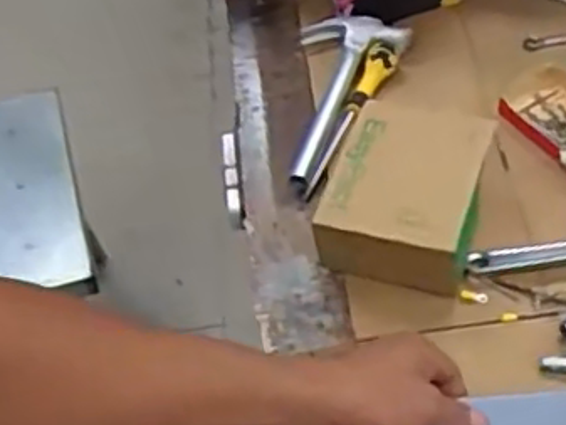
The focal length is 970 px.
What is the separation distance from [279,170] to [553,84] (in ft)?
1.091

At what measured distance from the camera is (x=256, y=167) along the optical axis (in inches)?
42.84

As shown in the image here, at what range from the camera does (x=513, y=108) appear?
1072 millimetres

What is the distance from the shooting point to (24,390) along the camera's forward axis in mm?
496

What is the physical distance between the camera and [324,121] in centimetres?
108.9

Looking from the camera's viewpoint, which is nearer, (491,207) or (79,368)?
(79,368)

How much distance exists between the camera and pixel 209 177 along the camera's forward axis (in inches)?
86.02

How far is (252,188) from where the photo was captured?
1074 mm

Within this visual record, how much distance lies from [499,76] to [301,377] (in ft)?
2.152

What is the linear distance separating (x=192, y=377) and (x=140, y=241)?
175.0 centimetres

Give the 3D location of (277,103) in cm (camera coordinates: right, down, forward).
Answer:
(-0.5, -12.9, 115.2)

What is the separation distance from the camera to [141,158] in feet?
7.388

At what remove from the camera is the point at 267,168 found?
1.084 metres

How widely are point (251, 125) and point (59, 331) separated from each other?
0.641m

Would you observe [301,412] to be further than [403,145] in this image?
No

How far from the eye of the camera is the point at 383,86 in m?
1.123

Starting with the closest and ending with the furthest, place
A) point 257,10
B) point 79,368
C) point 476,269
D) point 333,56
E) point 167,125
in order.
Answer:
point 79,368, point 476,269, point 333,56, point 257,10, point 167,125

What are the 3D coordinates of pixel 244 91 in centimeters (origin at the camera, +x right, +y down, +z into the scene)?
(-4.4, -14.2, 114.9)

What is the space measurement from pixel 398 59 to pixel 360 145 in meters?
0.184

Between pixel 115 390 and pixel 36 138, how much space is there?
1046 millimetres

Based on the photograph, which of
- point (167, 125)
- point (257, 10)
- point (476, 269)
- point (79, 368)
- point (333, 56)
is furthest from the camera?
point (167, 125)

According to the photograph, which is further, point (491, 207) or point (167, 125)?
point (167, 125)

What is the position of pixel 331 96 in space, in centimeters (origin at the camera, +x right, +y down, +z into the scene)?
(5.6, -13.3, 111.3)
